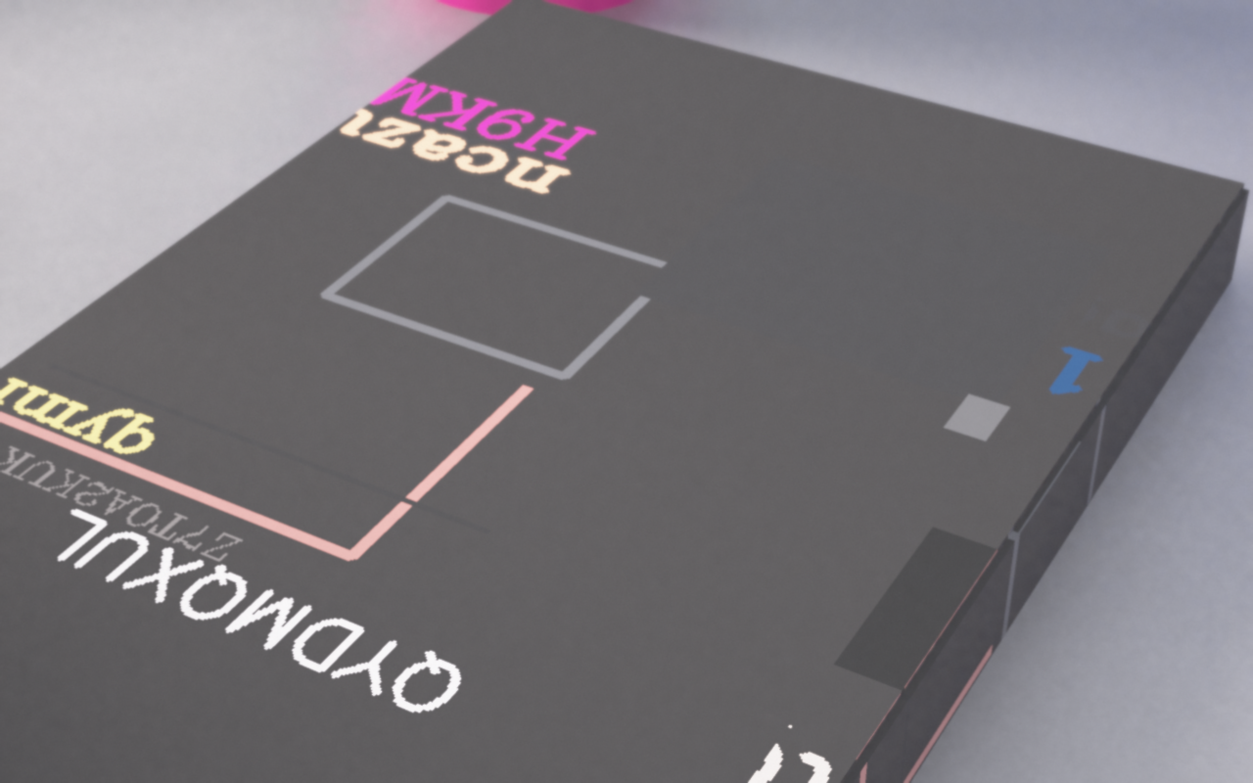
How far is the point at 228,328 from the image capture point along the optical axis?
0.32 m

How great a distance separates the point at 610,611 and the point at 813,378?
5.8 cm

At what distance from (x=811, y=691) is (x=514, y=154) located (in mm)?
136

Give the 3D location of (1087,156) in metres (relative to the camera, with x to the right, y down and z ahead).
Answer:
(0.078, -0.040, 0.365)

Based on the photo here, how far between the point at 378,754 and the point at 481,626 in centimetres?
2.4

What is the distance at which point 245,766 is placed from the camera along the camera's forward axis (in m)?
0.25

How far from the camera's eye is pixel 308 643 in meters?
0.27

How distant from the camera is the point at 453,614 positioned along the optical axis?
0.895 feet

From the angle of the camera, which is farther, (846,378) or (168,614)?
(846,378)

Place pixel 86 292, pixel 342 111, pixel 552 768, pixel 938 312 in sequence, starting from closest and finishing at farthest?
pixel 552 768 < pixel 938 312 < pixel 86 292 < pixel 342 111

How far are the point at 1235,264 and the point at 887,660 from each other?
0.460ft

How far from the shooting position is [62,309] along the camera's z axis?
0.36 metres

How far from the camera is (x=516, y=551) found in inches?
11.13

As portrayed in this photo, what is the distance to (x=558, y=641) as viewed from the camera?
0.882 ft

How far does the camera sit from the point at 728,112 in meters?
0.38

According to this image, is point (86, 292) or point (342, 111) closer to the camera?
point (86, 292)

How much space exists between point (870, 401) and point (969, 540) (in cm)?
3.2

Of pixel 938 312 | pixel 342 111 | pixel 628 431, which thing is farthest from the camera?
pixel 342 111

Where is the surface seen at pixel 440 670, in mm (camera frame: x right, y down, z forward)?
(-23, 34, 265)

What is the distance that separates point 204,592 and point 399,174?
10.6cm

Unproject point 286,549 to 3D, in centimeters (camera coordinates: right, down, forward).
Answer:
(-4.4, 2.1, 28.3)

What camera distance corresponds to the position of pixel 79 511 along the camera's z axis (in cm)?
28.9
